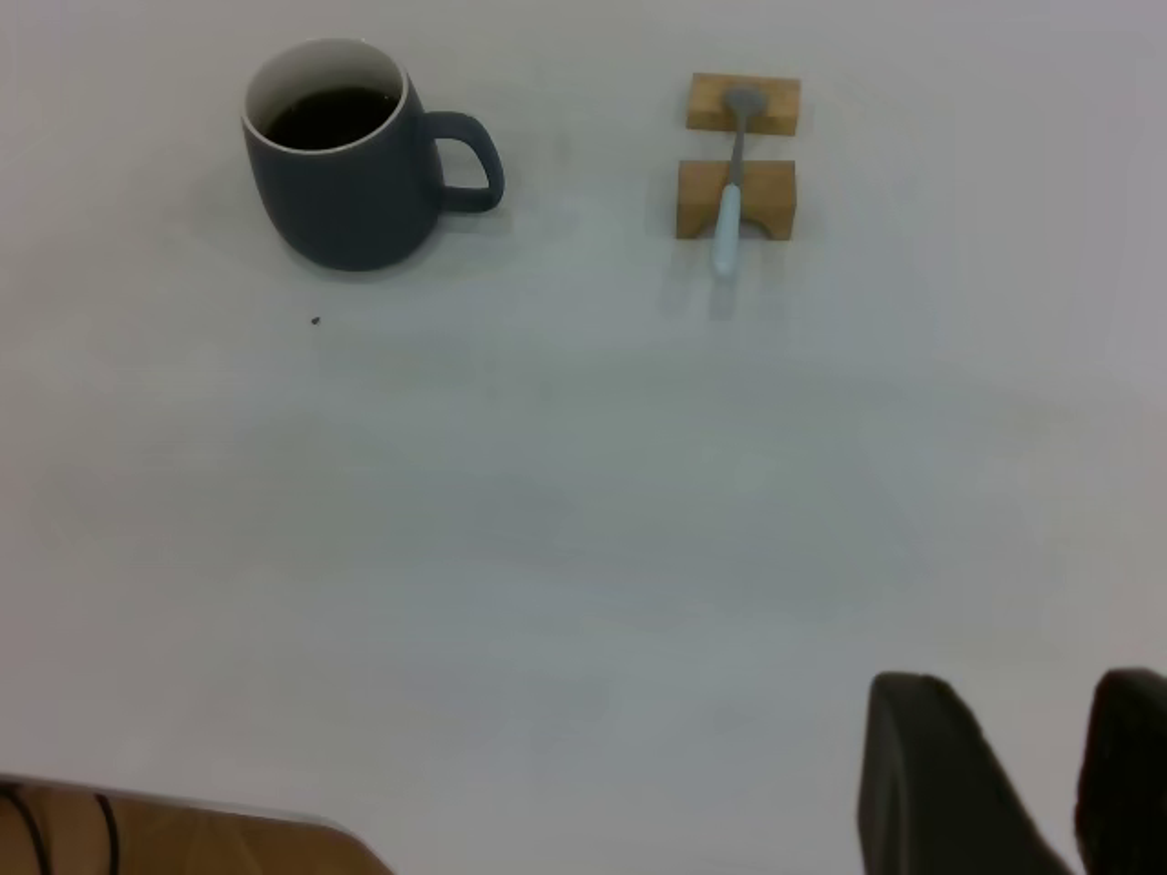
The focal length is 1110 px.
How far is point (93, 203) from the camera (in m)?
0.61
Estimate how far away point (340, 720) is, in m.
0.47
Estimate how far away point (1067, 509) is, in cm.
50.3
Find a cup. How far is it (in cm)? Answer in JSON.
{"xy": [347, 192], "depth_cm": 53.1}
